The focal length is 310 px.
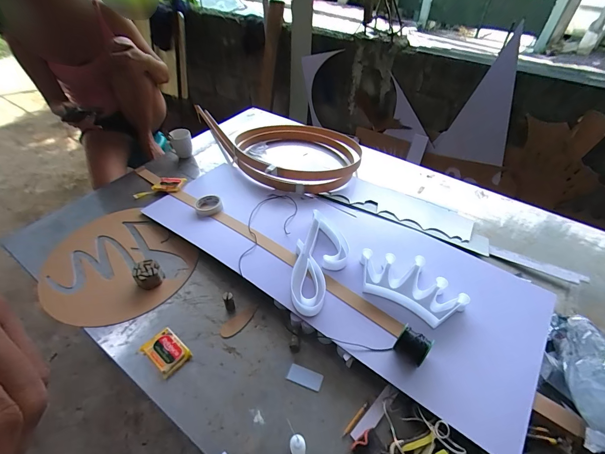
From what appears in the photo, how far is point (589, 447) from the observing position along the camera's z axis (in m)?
0.511

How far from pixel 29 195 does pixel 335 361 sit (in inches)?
94.70

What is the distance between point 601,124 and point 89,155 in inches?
88.90

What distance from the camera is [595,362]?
1.899 feet

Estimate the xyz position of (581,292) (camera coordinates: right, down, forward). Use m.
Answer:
(0.795, 0.186, 0.898)

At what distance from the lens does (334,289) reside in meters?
0.843

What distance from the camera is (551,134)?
5.042 ft

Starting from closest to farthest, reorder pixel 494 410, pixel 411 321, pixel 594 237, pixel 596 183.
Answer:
pixel 494 410 < pixel 411 321 < pixel 594 237 < pixel 596 183

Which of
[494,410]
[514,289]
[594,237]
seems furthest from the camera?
[594,237]

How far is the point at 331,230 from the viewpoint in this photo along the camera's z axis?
94.7cm

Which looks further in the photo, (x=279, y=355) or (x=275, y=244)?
(x=275, y=244)

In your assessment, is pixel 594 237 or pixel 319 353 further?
pixel 594 237

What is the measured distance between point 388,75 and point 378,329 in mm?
1586

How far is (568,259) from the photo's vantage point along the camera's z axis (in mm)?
1001

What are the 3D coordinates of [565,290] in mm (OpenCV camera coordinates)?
(756, 183, 905)

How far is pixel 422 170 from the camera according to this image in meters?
1.293

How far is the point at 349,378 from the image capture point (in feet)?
2.417

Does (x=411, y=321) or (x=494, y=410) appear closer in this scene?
(x=494, y=410)

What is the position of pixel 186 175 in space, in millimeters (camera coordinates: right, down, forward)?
(-465, -205, 1262)

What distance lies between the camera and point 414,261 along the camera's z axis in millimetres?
875

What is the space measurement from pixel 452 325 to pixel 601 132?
1330mm

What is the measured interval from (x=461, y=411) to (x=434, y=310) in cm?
22.0

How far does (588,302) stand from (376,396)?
0.677 meters
